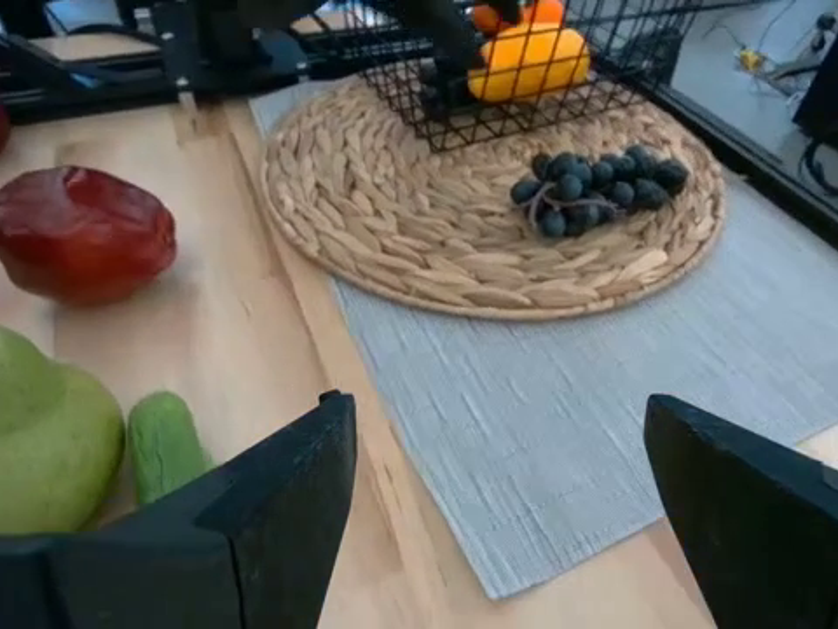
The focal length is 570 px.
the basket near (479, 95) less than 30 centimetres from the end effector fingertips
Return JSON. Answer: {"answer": false}
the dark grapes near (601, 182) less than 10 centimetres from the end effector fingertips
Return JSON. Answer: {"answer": false}
